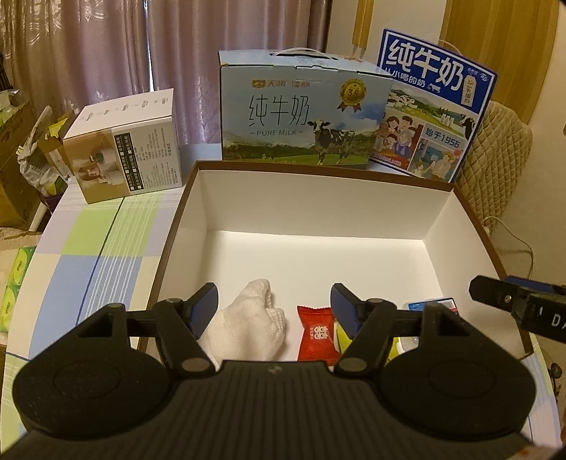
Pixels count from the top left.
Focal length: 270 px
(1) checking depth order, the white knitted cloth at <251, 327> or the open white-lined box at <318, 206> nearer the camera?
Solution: the white knitted cloth
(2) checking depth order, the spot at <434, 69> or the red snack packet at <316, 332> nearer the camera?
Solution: the red snack packet at <316, 332>
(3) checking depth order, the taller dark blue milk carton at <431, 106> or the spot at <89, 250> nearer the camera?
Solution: the spot at <89, 250>
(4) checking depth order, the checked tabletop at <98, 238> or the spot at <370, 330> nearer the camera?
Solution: the spot at <370, 330>
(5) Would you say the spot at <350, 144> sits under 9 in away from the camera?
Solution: no
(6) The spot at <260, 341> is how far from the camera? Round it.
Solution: 22 cm
